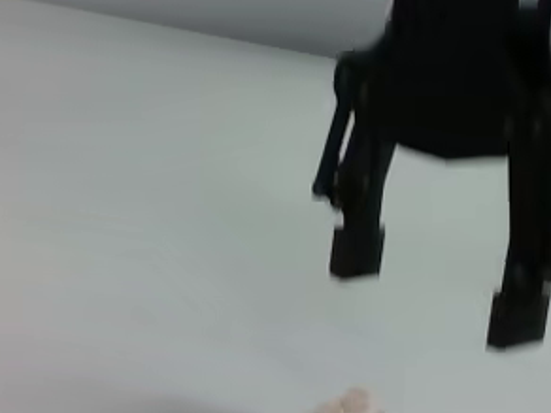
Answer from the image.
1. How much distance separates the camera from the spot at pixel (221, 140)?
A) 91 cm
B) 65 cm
B
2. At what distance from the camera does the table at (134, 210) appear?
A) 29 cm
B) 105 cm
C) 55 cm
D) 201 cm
C
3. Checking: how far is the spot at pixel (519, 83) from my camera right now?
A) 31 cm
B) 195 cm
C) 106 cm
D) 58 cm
A
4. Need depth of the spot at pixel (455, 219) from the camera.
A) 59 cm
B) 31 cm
A
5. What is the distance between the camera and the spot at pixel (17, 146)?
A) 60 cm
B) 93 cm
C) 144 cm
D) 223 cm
A
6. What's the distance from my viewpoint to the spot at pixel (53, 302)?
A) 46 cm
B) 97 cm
A
